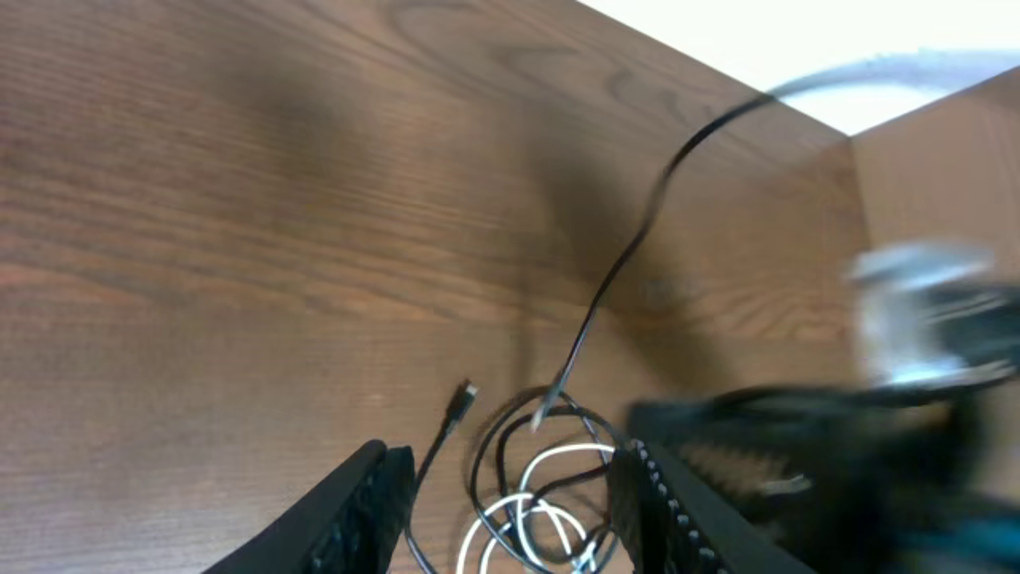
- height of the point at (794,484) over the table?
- roughly 9.3 inches
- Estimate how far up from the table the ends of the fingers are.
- roughly 10.0 inches
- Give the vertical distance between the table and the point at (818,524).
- roughly 9.5 inches
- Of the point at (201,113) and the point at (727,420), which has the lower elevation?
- the point at (201,113)
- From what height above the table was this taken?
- roughly 13.4 inches
